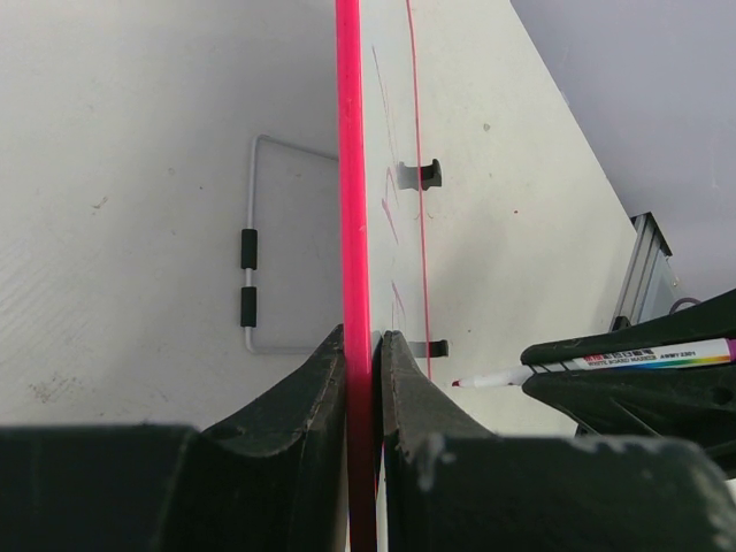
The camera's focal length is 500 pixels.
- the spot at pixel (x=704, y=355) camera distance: 21 cm
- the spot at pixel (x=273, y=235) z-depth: 35 cm
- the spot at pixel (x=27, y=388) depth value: 25 cm
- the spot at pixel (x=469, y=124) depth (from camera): 52 cm
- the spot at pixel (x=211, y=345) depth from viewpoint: 31 cm
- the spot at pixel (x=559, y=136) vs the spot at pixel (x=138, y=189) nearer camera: The spot at pixel (x=138, y=189)
